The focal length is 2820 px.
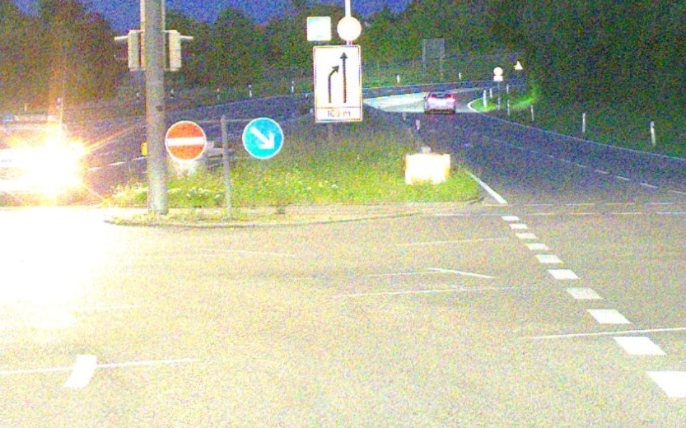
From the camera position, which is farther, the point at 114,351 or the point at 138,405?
the point at 114,351

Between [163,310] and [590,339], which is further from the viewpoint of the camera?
[163,310]

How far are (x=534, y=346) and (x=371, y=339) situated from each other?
1.22 m

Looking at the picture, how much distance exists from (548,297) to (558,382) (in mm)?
7990

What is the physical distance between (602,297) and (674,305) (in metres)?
1.01

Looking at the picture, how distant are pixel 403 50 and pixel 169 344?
54674mm

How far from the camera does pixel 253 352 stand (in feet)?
62.8

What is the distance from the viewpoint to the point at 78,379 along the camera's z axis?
1712cm

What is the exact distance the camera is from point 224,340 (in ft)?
65.4

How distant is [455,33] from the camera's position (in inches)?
2929

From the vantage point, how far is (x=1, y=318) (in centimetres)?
2249

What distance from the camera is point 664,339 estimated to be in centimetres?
1980

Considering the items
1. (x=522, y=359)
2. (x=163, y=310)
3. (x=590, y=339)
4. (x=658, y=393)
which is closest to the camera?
(x=658, y=393)

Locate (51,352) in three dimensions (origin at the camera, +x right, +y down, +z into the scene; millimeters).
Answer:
(-1978, 933, 19223)

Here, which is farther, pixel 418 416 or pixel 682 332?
pixel 682 332

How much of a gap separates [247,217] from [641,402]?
26.0 m

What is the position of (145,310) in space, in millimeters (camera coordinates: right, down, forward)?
(-1637, 796, 23491)

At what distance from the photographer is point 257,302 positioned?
24532 millimetres

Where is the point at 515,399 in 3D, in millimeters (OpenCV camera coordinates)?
(966, 1034, 15822)

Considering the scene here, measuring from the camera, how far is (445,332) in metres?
20.8

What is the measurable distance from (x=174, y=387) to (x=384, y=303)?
7873 mm

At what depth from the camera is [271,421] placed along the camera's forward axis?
1458 centimetres

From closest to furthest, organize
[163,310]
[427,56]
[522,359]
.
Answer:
[522,359] → [163,310] → [427,56]
